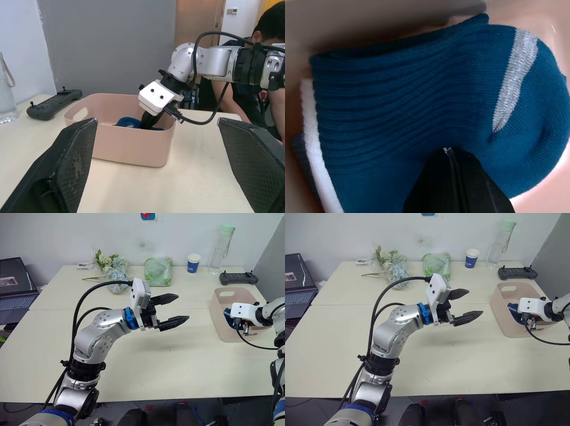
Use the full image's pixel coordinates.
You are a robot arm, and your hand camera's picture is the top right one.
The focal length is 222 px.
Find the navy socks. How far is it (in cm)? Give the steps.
Position in the image: (435, 115)
Edge pixels: (310, 168), (559, 71)
Apparent span = sqrt((559 - 310)^2 + (168 - 71)^2) = 267 px
Real span ≈ 11.0 cm
Distance from the camera = focal length * real span / apparent span = 222 * 11.0 / 267 = 9.1 cm
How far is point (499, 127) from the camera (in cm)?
9.4
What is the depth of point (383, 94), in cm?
7.6
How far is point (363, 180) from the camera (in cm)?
8.8
